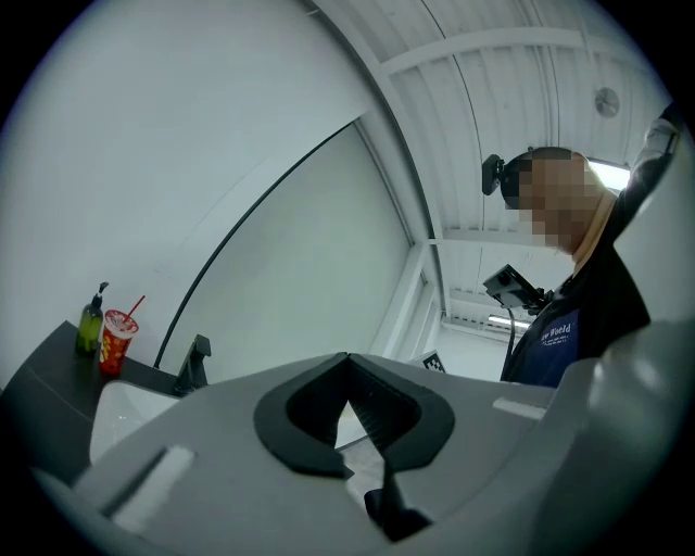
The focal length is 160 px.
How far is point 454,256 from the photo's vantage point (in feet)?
7.526

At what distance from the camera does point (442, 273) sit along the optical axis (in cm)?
247.0

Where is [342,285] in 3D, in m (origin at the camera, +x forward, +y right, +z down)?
(1.164, -0.029, 0.063)

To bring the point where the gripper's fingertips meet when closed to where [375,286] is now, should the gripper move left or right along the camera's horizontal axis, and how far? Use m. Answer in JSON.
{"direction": "right", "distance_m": 0.255}

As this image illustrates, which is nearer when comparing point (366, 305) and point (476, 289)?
point (366, 305)

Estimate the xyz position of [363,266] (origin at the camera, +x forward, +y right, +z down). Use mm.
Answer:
(1314, 133, -78)

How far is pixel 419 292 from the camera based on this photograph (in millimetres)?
2648

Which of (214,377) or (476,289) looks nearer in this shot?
(214,377)

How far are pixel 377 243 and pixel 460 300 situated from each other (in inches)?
105.38

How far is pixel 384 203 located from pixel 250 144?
1245 millimetres

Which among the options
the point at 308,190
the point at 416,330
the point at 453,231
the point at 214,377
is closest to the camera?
the point at 214,377

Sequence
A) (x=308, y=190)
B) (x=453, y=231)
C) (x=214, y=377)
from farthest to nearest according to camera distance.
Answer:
1. (x=453, y=231)
2. (x=308, y=190)
3. (x=214, y=377)

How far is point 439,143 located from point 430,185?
39.8cm

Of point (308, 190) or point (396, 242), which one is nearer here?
point (308, 190)

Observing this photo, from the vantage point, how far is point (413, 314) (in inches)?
100.26

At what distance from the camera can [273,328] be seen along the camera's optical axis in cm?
80.2

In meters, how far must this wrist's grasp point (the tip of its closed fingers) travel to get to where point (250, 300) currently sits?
0.749

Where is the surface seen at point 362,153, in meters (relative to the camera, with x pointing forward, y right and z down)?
(1.128, 0.123, -0.981)

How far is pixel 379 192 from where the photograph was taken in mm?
1363

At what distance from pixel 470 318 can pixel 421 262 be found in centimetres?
337.7

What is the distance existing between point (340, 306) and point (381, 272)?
1.948 ft

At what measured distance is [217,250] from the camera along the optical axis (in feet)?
1.908

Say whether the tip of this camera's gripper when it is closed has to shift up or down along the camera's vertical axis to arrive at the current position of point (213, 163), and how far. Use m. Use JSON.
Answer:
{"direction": "up", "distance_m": 0.424}

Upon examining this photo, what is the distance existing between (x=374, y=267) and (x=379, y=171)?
88.7cm

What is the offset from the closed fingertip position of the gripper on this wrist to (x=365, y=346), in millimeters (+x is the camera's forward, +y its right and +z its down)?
(1418, 175, 643)

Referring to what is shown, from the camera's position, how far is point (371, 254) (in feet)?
4.549

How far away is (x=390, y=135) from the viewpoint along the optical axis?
1.064m
